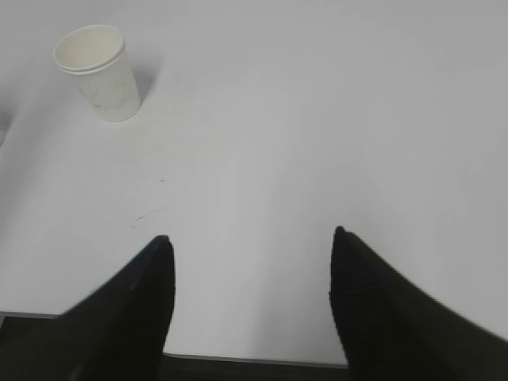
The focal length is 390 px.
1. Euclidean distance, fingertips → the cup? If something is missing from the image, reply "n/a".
That's about 13.5 inches.
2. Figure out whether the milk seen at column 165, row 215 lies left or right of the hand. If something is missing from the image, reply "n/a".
n/a
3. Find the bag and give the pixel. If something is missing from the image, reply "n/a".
n/a
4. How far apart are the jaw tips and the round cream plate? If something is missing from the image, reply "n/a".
n/a
